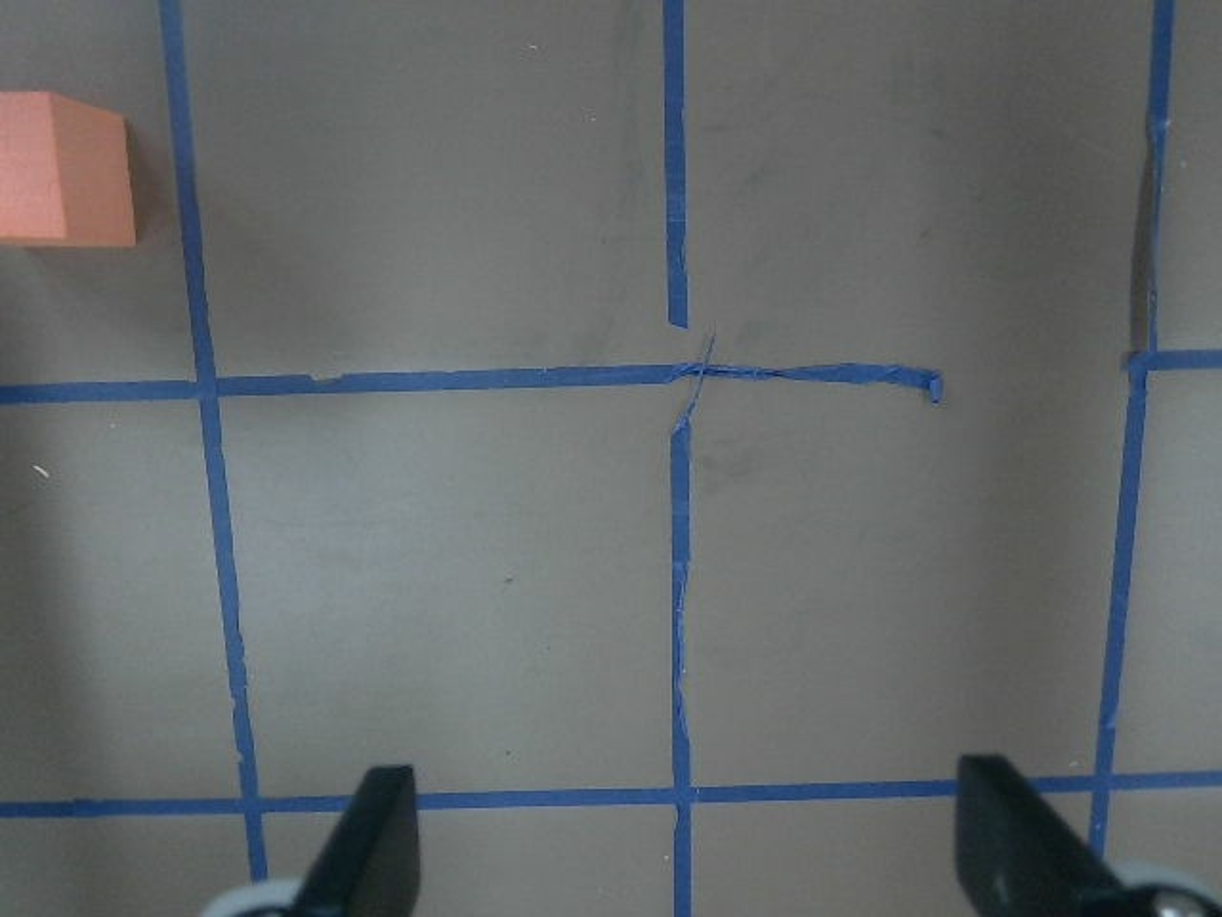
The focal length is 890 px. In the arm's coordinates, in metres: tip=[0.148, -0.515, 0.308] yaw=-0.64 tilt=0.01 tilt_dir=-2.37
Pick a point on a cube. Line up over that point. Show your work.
Cube: pixel (65, 182)
Spot straight below the gripper: (640, 496)
Error right in the picture ≈ -0.251 m
Error up in the picture ≈ 0.157 m
Picture right, in the arm's axes = (cos(yaw), sin(yaw)) = (cos(-0.64), sin(-0.64)) = (0.802, -0.597)
Picture up, in the arm's axes = (-sin(yaw), cos(yaw)) = (0.597, 0.802)
Move = error right · picture right + error up · picture up = -0.251 · (0.802, -0.597) + 0.157 · (0.597, 0.802) = (-0.108, 0.276) m
New position = tip + move = (0.148, -0.515) + (-0.108, 0.276) = (0.040, -0.239) m
Distance to move = √((-0.108)² + 0.276²) = 0.296 m
Lined up to begin with (within 0.02 m)? 0.296 ≥ 0.02, so no
